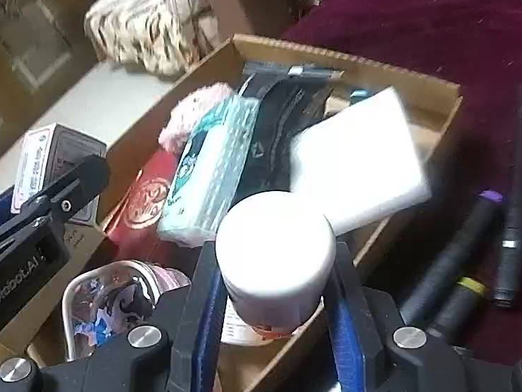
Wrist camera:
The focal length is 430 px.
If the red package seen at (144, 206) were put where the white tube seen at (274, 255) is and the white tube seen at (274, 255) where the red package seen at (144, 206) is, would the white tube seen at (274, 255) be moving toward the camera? no
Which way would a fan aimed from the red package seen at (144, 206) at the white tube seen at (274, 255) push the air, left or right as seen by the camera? right
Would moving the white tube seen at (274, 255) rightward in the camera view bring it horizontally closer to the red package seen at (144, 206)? no
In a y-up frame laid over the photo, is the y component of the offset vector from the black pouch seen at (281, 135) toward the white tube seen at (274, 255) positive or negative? negative
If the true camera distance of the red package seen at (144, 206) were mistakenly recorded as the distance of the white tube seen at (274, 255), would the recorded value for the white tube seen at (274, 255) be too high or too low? too high
